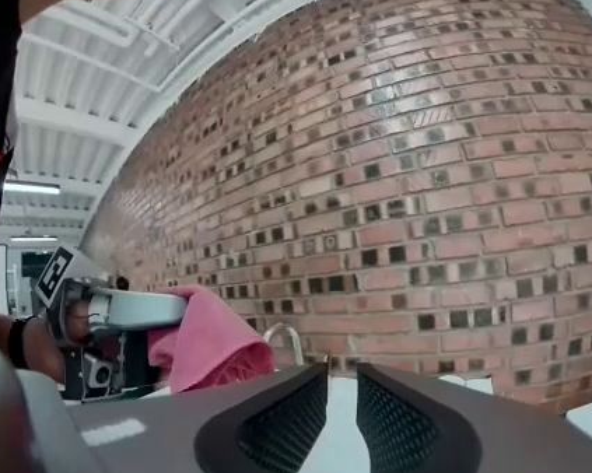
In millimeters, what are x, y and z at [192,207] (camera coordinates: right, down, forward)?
(-531, -151, 1075)

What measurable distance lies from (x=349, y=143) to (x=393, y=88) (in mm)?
235

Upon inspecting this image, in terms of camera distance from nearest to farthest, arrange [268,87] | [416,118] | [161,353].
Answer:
[161,353] < [416,118] < [268,87]

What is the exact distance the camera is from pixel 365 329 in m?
0.535

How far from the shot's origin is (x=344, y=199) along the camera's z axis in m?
0.612

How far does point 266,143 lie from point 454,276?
0.792 m

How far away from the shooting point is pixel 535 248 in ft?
1.015

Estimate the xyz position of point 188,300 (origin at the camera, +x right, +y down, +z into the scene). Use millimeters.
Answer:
(-107, 59, 196)

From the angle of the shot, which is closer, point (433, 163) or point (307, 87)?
point (433, 163)

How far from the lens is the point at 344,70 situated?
66.6 cm

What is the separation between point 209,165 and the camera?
1029 mm

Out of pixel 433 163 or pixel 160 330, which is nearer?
pixel 160 330

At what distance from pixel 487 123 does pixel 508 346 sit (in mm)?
603

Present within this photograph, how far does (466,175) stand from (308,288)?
1.839ft

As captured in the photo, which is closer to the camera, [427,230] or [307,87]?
[427,230]

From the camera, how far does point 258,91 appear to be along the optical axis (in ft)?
2.966

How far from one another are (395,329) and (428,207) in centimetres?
34.2

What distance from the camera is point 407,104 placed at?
0.531 m

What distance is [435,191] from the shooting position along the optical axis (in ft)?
1.539

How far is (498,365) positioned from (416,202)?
19.53 inches

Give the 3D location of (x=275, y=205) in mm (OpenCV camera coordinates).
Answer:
(-75, -111, 759)

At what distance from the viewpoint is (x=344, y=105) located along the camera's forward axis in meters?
0.648

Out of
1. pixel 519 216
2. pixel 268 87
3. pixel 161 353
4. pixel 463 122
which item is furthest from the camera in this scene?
pixel 268 87
